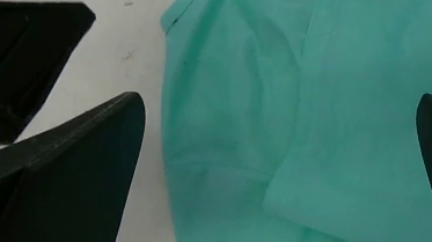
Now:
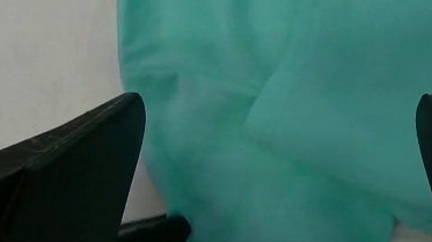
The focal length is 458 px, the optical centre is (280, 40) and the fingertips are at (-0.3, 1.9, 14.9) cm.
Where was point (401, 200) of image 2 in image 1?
out of view
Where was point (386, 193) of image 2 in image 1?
out of view
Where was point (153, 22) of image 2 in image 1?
[189, 128]
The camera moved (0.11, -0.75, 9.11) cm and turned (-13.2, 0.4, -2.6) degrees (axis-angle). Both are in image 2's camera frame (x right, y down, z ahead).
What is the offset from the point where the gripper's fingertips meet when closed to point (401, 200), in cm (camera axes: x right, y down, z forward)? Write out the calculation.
Match in image 1: out of view, so can't triangulate
Estimated depth ≈ 21.3 cm
Right of the camera = (x − centre x) × depth / focal length = (401 − 280) × 21.3 / 458 = 5.6 cm
Down from the camera = (y − centre y) × depth / focal length = (200 − 40) × 21.3 / 458 = 7.4 cm
From the fingertips = (right, down, depth) − fingertips = (5.6, 7.4, 21.3) − (-0.3, 1.9, 14.9) = (5.9, 5.5, 6.4) cm
Between the fingers? no
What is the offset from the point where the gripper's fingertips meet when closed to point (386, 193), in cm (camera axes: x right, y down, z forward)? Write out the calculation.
Match in image 1: out of view, so can't triangulate
Estimated depth ≈ 21.5 cm
Right of the camera = (x − centre x) × depth / focal length = (386 − 280) × 21.5 / 458 = 5.0 cm
Down from the camera = (y − centre y) × depth / focal length = (193 − 40) × 21.5 / 458 = 7.2 cm
From the fingertips = (right, down, depth) − fingertips = (5.0, 7.2, 21.5) − (-0.3, 1.9, 14.9) = (5.3, 5.3, 6.6) cm
Between the fingers? no
